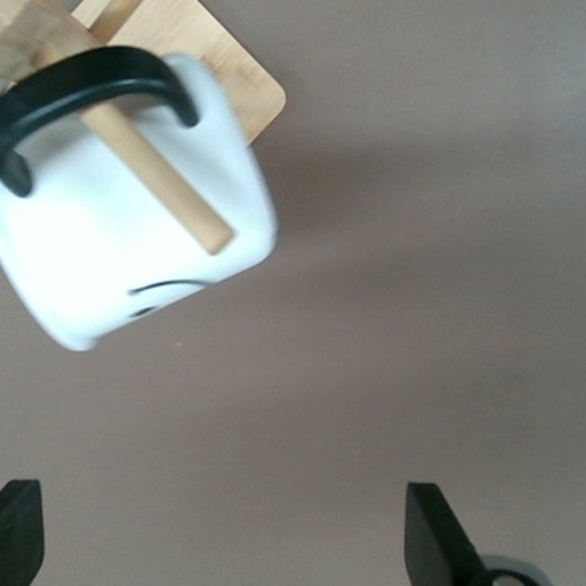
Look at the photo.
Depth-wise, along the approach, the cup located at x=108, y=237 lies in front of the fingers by 4.6 cm.
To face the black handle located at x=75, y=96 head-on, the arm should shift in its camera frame up.
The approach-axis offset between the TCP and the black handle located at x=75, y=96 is 1.6 cm.
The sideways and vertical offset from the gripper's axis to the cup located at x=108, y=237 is 4.1 cm left and 7.4 cm up.
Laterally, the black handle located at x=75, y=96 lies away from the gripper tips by 4.2 cm left.
